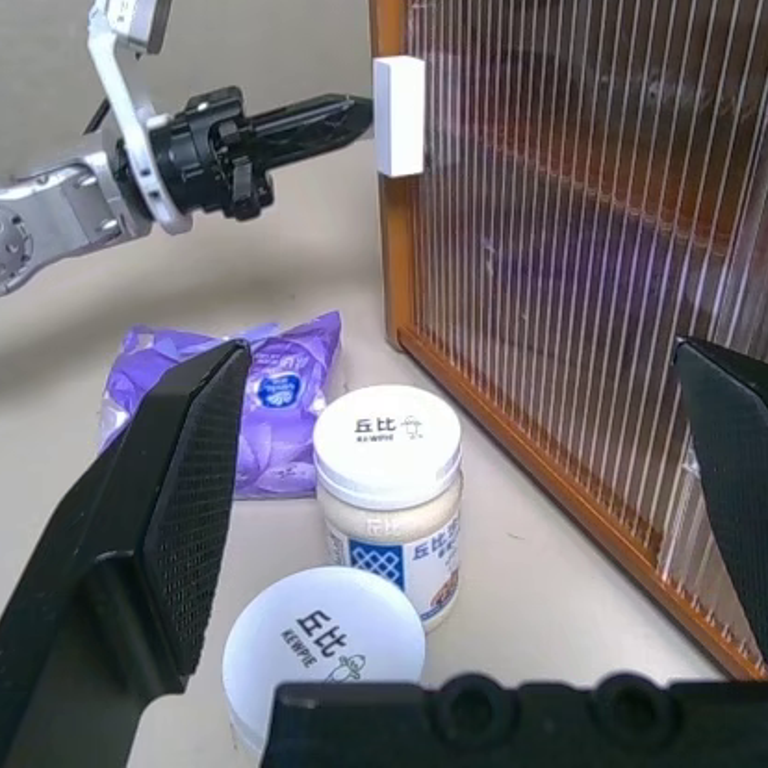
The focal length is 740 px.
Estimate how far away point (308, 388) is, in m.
0.320
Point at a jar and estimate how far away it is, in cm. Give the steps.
Position in the image: (386, 438)
Opposite edges: (323, 508), (459, 508)
Span in the image = 459 - 323 = 136 px
Actual span ≈ 4.5 cm
Depth = focal length * actual span / span in the image = 740 * 4.5 / 136 = 24.5 cm
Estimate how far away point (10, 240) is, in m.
0.340
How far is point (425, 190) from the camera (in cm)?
35.3
